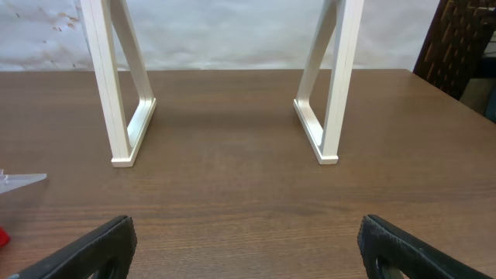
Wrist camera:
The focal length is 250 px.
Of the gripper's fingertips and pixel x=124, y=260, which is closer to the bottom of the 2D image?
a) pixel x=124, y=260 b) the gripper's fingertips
a
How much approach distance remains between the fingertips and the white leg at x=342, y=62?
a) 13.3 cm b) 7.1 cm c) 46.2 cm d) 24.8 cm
d
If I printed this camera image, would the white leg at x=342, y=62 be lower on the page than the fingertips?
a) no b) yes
a
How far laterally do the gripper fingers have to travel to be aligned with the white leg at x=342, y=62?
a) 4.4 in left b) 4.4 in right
b
